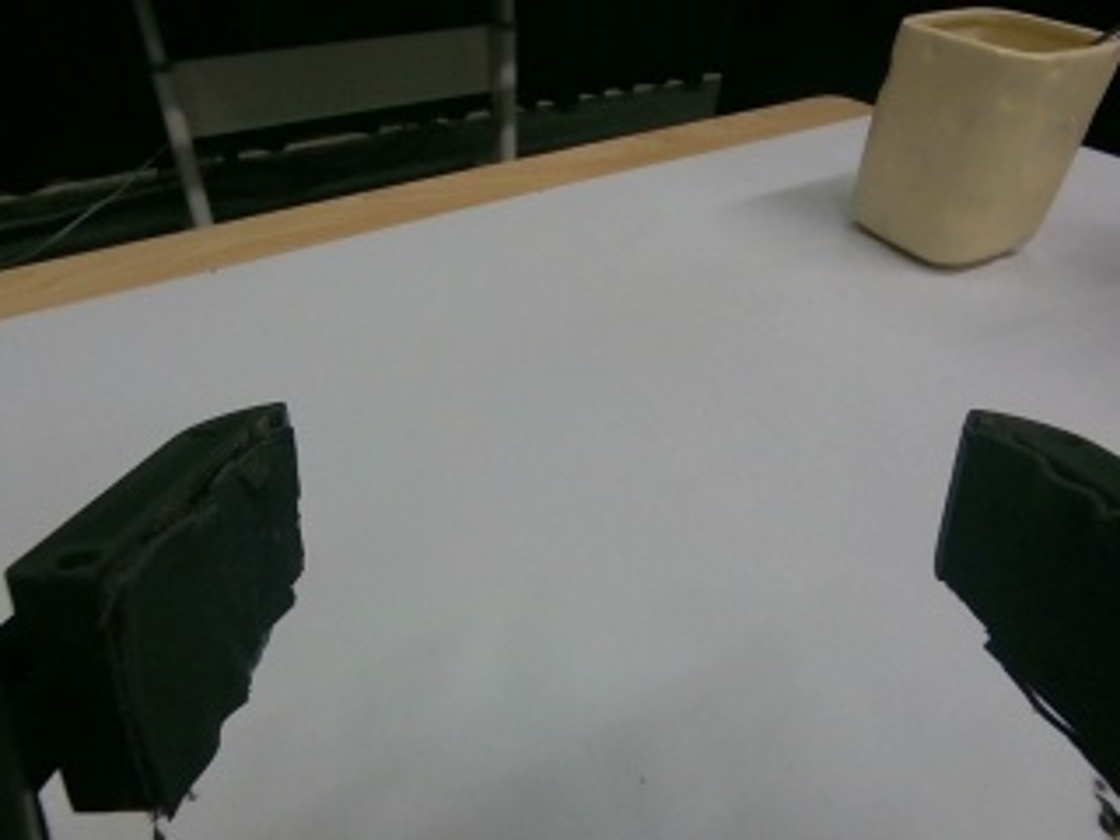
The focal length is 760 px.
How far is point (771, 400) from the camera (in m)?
0.319
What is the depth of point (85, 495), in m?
0.265
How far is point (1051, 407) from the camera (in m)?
0.322
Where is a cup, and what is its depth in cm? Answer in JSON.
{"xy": [999, 75], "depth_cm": 34.7}
